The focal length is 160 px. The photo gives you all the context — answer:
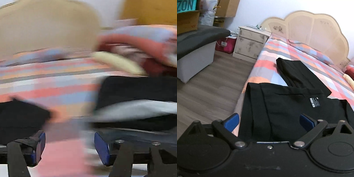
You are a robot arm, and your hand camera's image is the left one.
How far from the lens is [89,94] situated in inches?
23.79

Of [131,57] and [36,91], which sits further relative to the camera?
[131,57]

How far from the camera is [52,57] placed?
1.350m

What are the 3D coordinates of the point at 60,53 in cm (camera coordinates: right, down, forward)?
(-23.9, -30.6, 140.0)

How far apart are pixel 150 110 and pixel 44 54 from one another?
123.8 centimetres

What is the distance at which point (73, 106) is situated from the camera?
0.504 m

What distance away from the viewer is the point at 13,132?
0.345 meters

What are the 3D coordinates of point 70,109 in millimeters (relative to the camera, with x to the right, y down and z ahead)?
(-54, 62, 485)

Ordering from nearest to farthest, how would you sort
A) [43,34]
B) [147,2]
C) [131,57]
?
[131,57], [147,2], [43,34]

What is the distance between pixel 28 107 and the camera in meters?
0.441

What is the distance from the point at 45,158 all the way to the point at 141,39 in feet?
2.498

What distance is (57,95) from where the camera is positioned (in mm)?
596

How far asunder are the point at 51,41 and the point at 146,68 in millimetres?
1209

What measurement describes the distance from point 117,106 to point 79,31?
1676 mm

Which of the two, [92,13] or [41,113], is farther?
[92,13]

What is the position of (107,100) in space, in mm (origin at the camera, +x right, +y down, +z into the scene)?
(31, 18, 270)

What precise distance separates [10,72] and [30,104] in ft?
2.154

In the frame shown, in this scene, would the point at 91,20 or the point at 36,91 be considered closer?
the point at 36,91

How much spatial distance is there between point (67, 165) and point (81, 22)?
1710 millimetres

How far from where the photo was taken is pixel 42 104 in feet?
1.724

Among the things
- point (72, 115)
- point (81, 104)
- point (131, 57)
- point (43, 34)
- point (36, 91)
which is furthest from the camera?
point (43, 34)

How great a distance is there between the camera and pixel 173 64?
69.4cm

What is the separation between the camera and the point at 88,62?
122.4 cm
